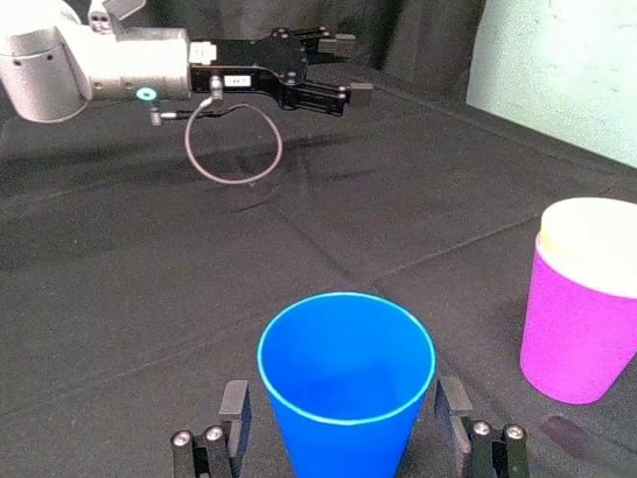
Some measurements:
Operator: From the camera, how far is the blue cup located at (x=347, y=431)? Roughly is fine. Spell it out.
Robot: one hundred forty-two millimetres
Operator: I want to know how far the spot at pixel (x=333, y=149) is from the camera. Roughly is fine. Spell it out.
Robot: five hundred twenty-five millimetres
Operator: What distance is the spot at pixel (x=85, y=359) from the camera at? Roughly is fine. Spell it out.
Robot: two hundred seventy-one millimetres
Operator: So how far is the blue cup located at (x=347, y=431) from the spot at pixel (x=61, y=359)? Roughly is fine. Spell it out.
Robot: two hundred ten millimetres
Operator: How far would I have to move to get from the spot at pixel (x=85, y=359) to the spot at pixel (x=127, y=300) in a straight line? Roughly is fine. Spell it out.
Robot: fifty-five millimetres
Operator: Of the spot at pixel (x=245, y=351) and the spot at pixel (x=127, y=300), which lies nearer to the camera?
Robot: the spot at pixel (x=245, y=351)
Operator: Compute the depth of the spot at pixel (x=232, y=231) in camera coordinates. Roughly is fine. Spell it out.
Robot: three hundred eighty-seven millimetres
